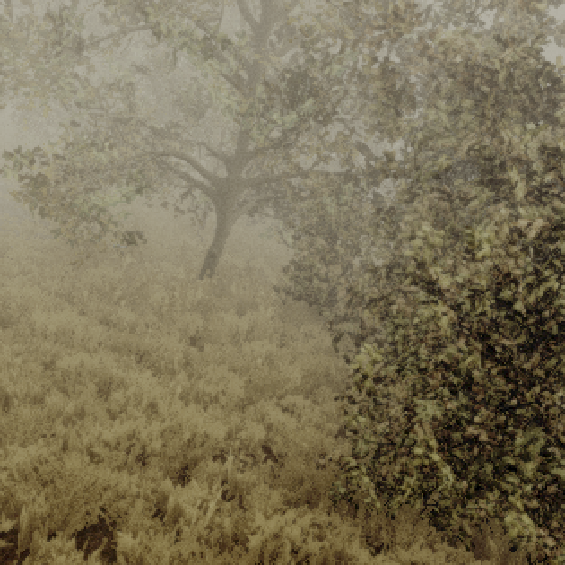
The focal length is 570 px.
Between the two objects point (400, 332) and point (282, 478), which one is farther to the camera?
point (282, 478)

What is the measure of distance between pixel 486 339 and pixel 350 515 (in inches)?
107

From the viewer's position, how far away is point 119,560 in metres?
4.62

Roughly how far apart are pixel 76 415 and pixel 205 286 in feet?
14.2

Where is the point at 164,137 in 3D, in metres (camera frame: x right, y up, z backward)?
(-2.67, 3.29, -12.99)

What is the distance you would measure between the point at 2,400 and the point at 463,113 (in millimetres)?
6025

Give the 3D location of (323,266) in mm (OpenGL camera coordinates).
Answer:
(786, 307, -10819)

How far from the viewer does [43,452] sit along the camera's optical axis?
532 centimetres

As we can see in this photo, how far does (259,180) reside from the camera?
11.3 metres

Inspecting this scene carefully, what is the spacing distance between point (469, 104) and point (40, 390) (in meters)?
5.78

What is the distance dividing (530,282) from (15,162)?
779 cm

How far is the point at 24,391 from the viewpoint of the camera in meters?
6.28

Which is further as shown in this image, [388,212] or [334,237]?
[334,237]

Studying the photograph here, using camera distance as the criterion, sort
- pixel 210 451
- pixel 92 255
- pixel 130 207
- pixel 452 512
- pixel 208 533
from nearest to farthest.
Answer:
pixel 452 512, pixel 208 533, pixel 210 451, pixel 92 255, pixel 130 207

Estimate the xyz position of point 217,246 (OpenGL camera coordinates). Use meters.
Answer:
(-1.29, 0.73, -11.57)

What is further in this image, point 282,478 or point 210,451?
point 210,451

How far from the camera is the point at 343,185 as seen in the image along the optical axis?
35.0ft

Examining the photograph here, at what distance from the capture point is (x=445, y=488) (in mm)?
4035

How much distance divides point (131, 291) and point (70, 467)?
19.9 feet

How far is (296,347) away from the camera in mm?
9960

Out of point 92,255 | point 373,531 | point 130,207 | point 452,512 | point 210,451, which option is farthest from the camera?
point 130,207

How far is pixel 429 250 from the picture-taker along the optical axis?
5.59 metres

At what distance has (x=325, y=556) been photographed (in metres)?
5.12
